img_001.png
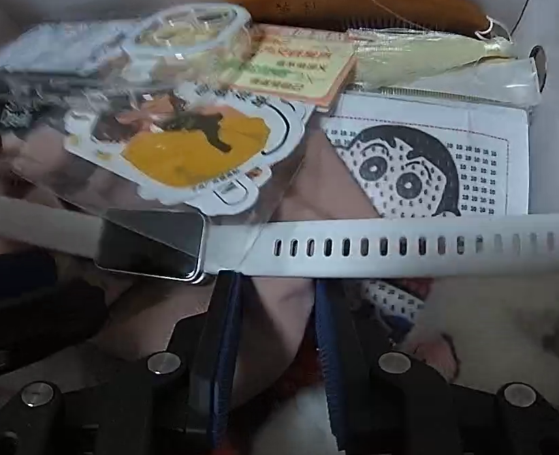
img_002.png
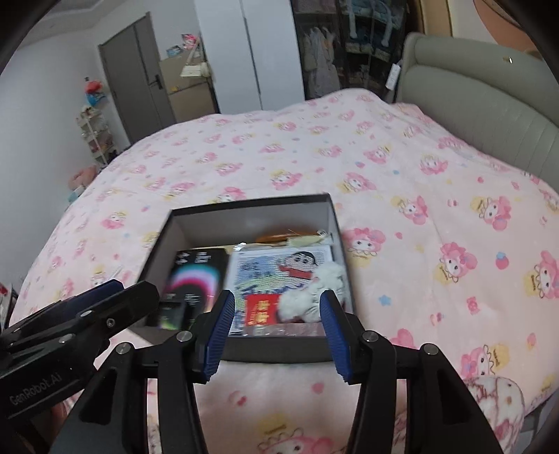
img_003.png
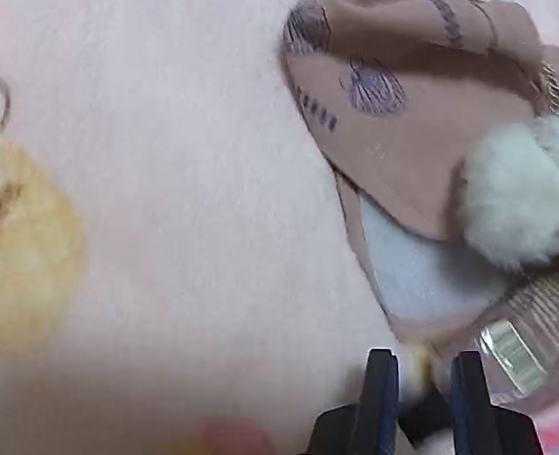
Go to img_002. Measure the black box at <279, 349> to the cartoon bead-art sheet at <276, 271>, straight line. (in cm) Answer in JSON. {"value_cm": 13.9}
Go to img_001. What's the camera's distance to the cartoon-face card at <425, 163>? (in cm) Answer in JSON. {"value_cm": 13.0}
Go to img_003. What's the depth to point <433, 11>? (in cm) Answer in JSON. {"value_cm": 11.8}
